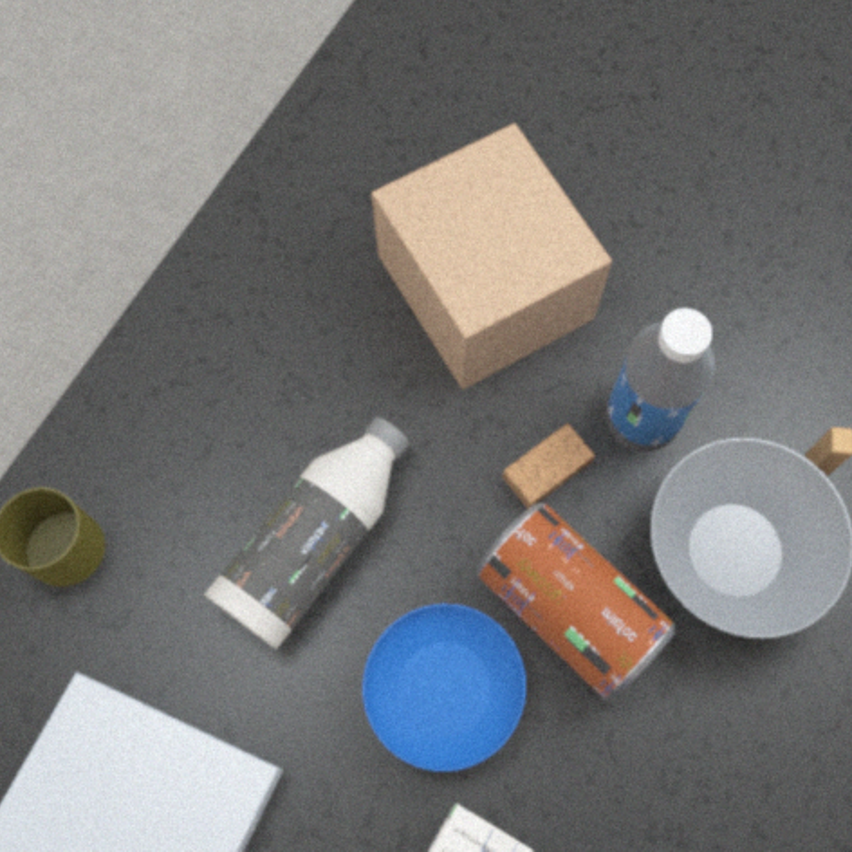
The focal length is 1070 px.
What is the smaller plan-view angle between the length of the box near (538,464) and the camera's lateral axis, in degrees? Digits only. 37
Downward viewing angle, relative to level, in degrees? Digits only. 70
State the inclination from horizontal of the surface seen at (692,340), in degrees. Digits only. 1
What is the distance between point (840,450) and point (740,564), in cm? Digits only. 10
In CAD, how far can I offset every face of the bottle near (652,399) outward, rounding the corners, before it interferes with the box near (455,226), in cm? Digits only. 6
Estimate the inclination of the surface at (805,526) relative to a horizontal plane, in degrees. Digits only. 51
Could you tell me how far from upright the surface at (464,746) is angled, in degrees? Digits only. 55
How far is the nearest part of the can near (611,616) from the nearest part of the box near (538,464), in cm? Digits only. 1
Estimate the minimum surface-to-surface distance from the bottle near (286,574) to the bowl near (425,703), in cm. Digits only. 5
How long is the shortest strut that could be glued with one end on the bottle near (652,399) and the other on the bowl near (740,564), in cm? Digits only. 2
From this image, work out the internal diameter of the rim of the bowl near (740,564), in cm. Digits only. 13
